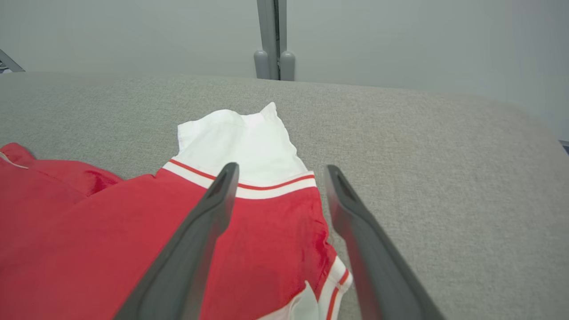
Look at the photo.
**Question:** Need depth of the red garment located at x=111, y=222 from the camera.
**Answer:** 17.8 centimeters

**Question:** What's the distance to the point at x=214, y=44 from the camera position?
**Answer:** 55.8 centimeters

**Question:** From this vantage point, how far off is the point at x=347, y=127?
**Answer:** 26.3 centimeters

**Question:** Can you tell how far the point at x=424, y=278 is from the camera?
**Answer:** 17.4 centimeters

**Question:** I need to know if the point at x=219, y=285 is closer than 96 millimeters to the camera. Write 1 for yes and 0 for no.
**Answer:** 0

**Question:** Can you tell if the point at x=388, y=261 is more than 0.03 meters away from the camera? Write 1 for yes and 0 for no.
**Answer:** 1

